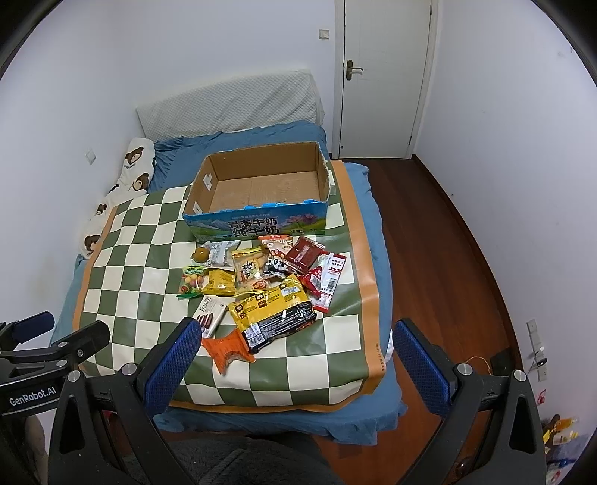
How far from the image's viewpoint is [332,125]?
1930 mm

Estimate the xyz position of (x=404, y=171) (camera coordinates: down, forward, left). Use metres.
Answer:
(-0.861, 2.285, -1.169)

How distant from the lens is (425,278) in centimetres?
155.1

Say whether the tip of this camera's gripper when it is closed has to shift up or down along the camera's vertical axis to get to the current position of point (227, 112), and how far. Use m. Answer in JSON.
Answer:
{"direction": "up", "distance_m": 1.115}

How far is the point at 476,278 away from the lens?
1.54 metres

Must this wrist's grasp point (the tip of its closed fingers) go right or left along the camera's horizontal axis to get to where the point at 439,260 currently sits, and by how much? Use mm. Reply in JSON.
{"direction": "right", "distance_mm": 1145}

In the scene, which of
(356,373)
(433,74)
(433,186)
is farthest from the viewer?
(433,186)

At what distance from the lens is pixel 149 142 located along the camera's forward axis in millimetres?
1311

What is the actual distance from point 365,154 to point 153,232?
2.20m

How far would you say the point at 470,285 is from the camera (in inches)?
59.16

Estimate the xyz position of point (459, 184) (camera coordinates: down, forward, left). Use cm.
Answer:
(-58.4, 167.5, -146.1)

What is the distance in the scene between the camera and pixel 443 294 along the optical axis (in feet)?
4.83

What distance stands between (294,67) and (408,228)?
1642 mm

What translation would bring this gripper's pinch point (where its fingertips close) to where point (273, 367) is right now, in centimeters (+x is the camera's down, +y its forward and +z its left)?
(23.0, 33.2, 6.1)

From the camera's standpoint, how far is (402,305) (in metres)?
1.43

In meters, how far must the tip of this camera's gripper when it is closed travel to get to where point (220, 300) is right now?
0.45

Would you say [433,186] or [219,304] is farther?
[433,186]

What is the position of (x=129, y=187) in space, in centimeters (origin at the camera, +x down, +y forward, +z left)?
(-39.0, 115.5, 110.5)

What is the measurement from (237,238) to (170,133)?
1.57 meters

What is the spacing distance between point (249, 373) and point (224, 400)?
10.3 cm

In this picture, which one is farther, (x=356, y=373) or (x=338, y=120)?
(x=338, y=120)

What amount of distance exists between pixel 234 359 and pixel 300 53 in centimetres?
196.3

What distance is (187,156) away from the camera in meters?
1.46

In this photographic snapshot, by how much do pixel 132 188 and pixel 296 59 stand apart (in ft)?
5.01

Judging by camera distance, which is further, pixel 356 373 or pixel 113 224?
pixel 113 224

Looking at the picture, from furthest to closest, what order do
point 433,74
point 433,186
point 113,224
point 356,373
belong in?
point 433,186
point 433,74
point 113,224
point 356,373

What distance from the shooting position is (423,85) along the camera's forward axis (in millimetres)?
1560
